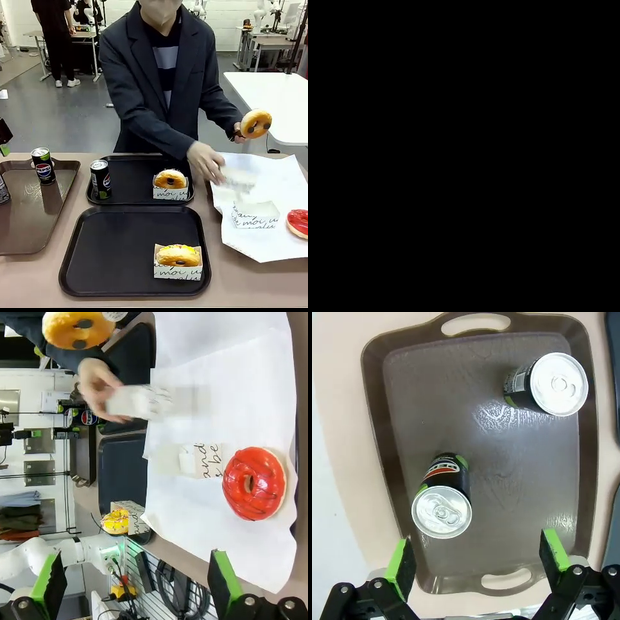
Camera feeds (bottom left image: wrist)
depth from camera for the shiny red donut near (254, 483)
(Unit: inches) approximately 12.5 in
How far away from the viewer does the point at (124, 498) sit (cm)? approximately 72.4 cm
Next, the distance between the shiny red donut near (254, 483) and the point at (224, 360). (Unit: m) approximately 0.189 m
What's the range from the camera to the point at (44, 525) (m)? approximately 3.625 m
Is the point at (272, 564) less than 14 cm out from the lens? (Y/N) N
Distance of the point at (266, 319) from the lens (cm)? approximately 29.9 cm
